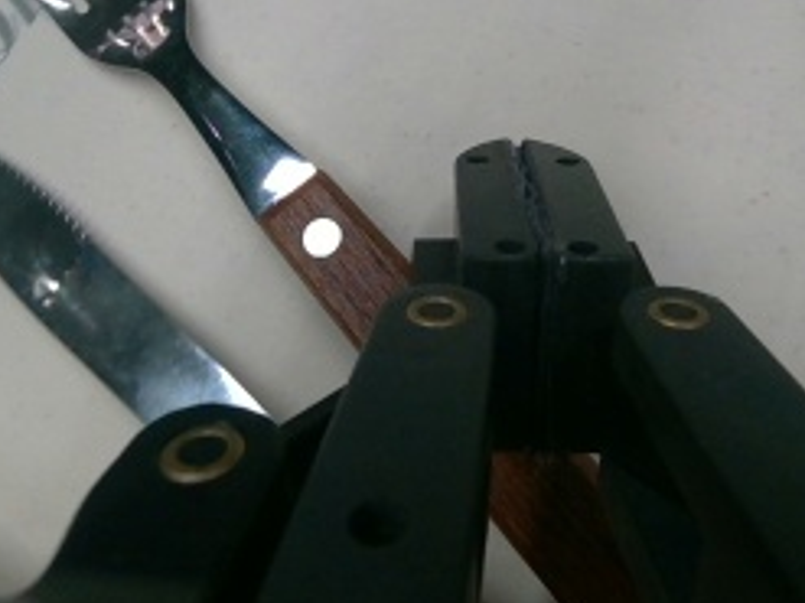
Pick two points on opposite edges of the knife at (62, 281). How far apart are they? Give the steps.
Physical size ~ 1.4 cm
Opposite edges: (32, 312), (97, 248)
Size in pixels = sqrt((97 - 32)**2 + (312 - 248)**2) = 91 px
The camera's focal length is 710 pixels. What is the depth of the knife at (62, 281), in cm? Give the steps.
Distance from the camera = focal length * physical size / size in pixels = 710 * 1.4 / 91 = 10.9 cm
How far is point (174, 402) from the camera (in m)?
0.108
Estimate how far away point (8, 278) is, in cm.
11.9
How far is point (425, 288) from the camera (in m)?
0.081
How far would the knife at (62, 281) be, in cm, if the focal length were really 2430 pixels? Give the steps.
Distance from the camera = focal length * physical size / size in pixels = 2430 * 1.4 / 91 = 37.4 cm
